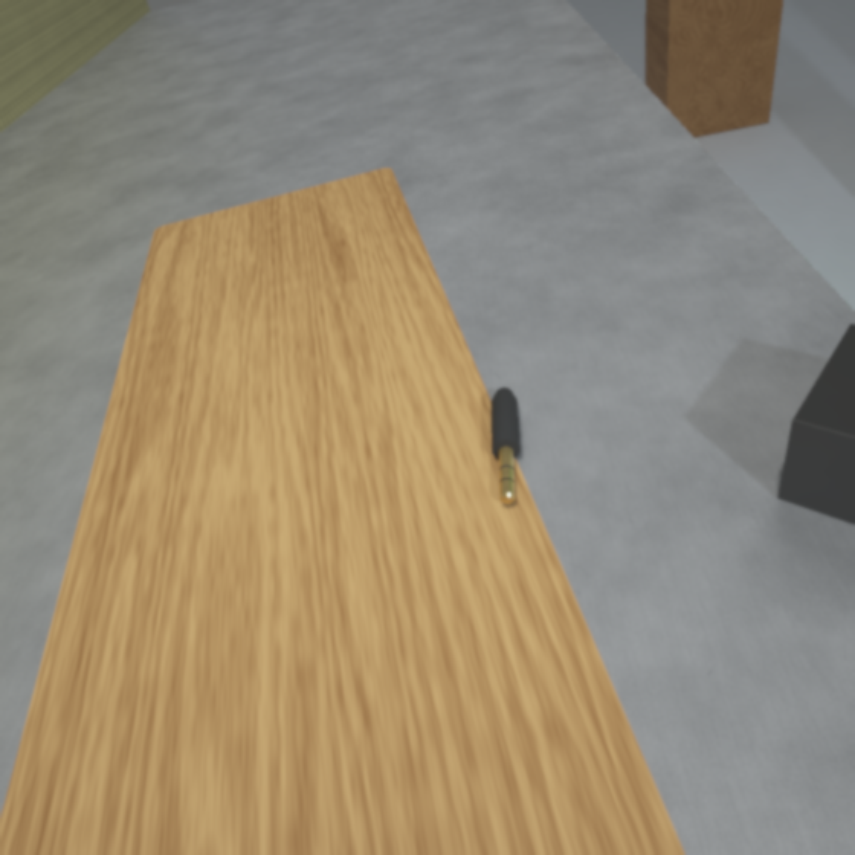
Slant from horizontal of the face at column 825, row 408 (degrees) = 0
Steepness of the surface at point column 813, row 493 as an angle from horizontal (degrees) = 90
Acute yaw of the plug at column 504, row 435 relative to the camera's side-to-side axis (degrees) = 86
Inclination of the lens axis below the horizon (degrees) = 40
